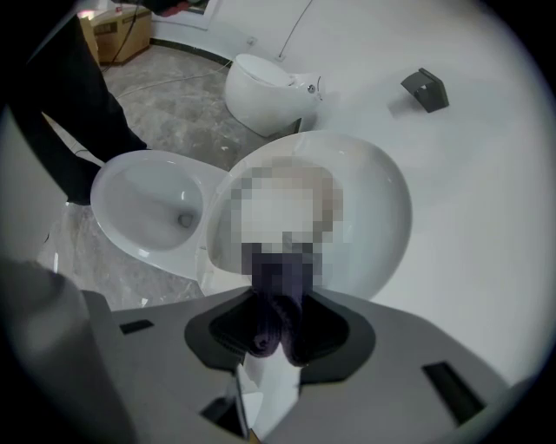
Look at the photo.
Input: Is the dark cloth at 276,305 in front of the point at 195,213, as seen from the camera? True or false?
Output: True
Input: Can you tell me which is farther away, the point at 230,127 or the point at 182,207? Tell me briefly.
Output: Farther: the point at 230,127
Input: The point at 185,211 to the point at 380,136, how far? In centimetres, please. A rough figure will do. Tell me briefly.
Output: roughly 93 cm
